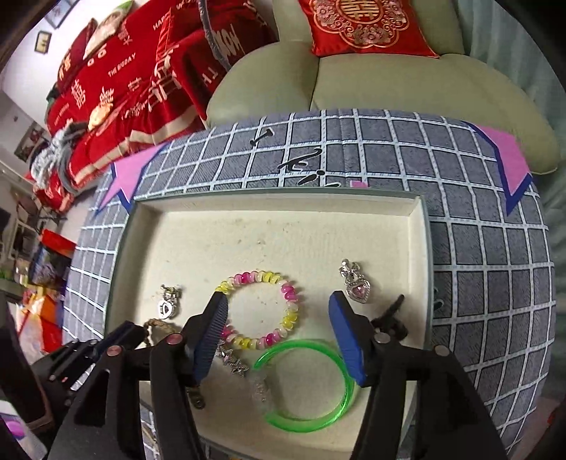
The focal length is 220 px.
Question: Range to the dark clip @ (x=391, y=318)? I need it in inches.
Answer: 5.1

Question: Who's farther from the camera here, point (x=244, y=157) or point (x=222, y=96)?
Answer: point (x=222, y=96)

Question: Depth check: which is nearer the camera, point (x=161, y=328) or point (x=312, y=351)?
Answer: point (x=312, y=351)

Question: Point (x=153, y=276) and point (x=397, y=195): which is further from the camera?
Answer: point (x=153, y=276)

